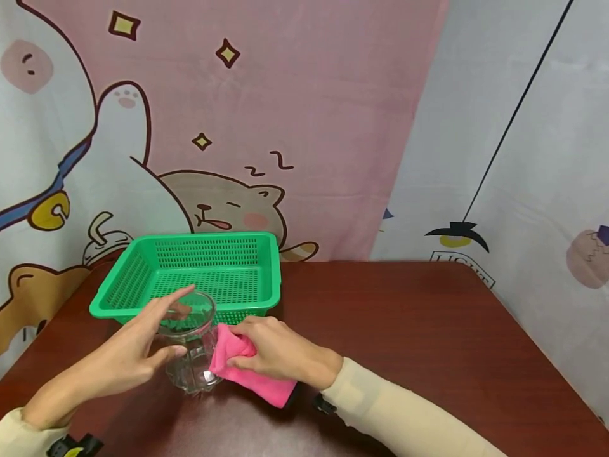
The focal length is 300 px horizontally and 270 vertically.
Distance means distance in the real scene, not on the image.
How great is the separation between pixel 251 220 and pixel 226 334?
340 millimetres

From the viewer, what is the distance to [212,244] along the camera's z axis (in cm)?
74.0

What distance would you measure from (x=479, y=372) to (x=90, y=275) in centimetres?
89.4

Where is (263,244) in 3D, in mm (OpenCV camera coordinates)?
(-104, 46, 753)

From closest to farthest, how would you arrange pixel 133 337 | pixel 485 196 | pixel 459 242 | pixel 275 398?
1. pixel 133 337
2. pixel 275 398
3. pixel 485 196
4. pixel 459 242

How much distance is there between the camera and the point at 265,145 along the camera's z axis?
0.61 metres

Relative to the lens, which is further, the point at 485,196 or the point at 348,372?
the point at 485,196

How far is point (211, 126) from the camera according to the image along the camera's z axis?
23.06 inches

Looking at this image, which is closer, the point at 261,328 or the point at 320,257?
the point at 261,328

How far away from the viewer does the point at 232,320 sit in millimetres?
527

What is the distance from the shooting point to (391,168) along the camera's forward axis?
66.9cm

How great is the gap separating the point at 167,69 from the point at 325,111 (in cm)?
29.3

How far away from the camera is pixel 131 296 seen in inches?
24.81

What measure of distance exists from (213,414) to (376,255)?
564 mm

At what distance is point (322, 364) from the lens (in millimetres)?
406

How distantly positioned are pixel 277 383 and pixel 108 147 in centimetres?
59.9

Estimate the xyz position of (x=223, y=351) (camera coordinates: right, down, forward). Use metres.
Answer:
(-0.128, 0.215, 0.463)

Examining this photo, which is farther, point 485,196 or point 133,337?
point 485,196

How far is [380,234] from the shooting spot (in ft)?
2.57

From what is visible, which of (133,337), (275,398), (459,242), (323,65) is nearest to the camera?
(133,337)

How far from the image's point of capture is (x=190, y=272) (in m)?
0.75

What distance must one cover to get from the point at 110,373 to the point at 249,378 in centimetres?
19.6

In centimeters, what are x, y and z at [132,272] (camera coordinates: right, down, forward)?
(-39.0, 11.0, 65.7)
